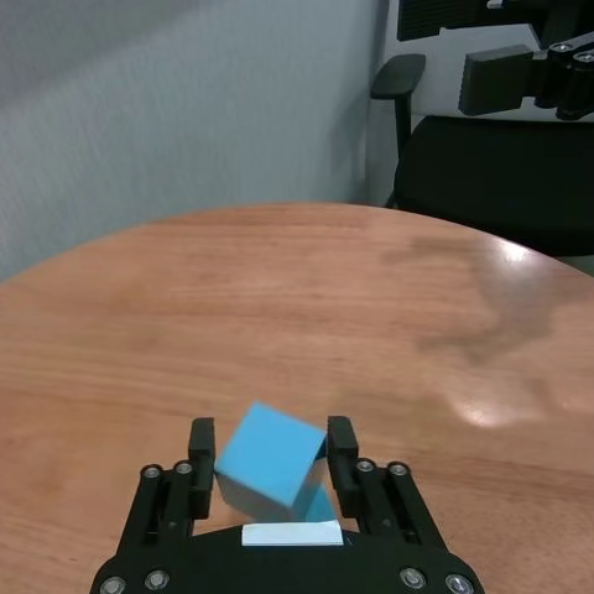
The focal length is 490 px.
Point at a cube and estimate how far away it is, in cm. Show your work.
Location: (269, 467)
Edge pixels: (215, 464), (324, 461)
Span in pixels = sqrt((324 - 215)^2 + (464 - 461)^2) = 109 px
Actual span: about 3.6 cm
Depth = focal length * actual span / span in pixels = 490 * 3.6 / 109 = 16.2 cm
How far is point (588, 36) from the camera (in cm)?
15.0
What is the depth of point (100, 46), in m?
0.480
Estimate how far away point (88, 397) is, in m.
0.318
